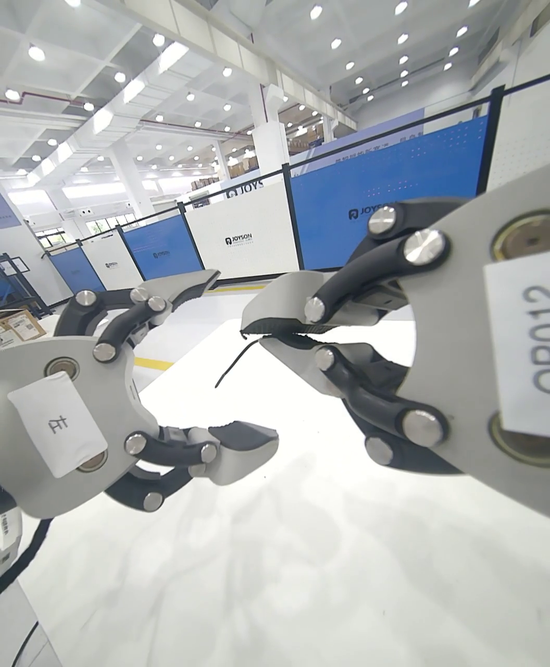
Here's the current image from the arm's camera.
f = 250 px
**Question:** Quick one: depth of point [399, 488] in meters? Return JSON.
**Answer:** {"value_m": 0.24}

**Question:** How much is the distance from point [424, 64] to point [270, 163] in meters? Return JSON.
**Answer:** {"value_m": 4.34}

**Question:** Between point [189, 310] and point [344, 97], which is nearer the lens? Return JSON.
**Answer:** {"value": "point [189, 310]"}

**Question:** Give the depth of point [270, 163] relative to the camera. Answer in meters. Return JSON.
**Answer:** {"value_m": 5.46}

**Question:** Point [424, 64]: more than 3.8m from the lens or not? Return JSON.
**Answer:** {"value": true}

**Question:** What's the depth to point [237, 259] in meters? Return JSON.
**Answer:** {"value_m": 2.83}

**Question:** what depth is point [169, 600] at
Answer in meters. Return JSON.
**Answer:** {"value_m": 0.21}

